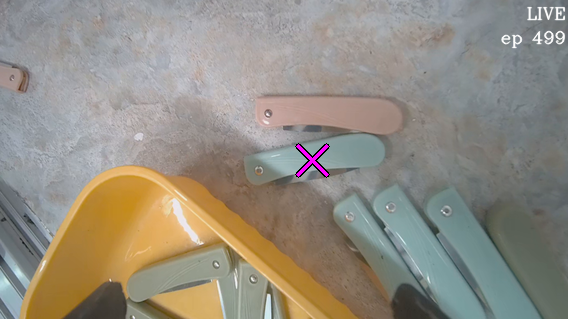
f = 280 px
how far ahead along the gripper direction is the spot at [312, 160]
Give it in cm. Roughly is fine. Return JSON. {"result_cm": 11}
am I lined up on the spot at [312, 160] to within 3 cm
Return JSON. {"result": false}
